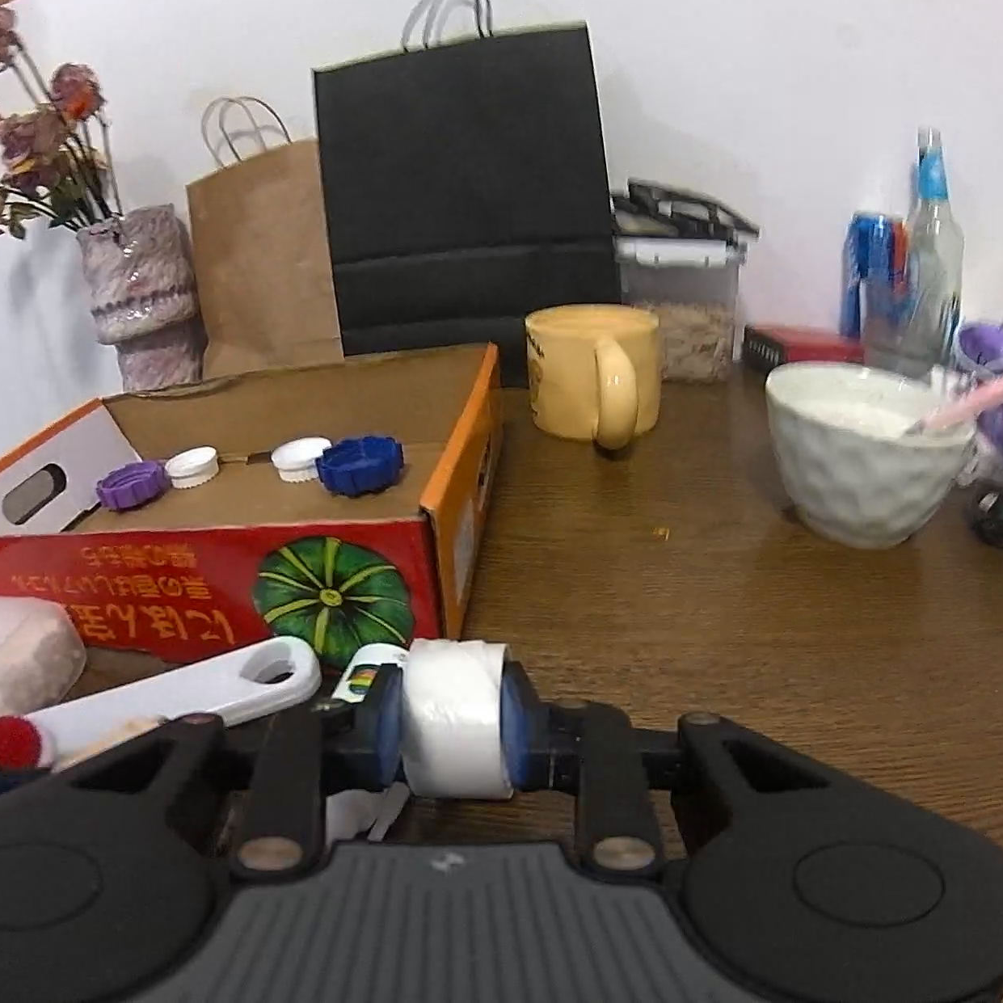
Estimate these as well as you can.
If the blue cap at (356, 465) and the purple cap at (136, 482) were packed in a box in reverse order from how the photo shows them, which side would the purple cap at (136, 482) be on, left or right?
right

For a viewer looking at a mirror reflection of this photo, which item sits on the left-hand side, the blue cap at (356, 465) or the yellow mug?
the yellow mug

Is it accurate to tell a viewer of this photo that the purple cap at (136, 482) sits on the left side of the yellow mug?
yes

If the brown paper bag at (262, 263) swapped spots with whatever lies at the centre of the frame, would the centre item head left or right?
left

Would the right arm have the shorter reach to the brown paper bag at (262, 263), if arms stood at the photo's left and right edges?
no

